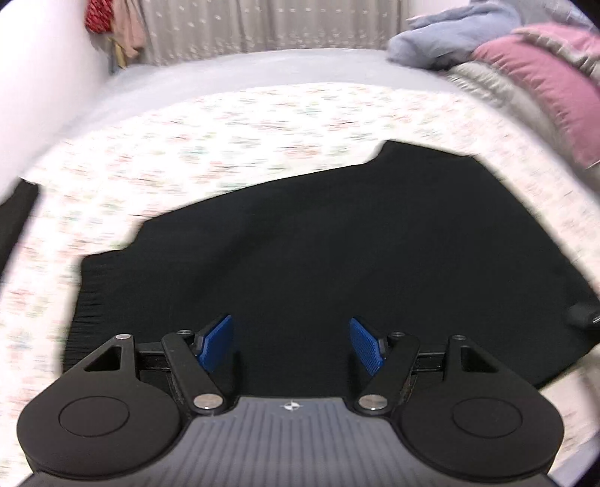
The gathered waistband at (80, 321) sits 184 mm from the camera.
The real-world distance between the gathered waistband at (80, 321) and the surface at (507, 203) is approximately 444 mm.
In camera coordinates, the surface at (336, 36) has a depth of 1651 mm.
Between the surface at (176, 127) and the surface at (171, 294), the greater distance from the camera belongs to the surface at (176, 127).
In camera coordinates, the surface at (393, 363) has a depth of 77 mm.
From where the picture was taken, the surface at (318, 60) is about 787 mm away.
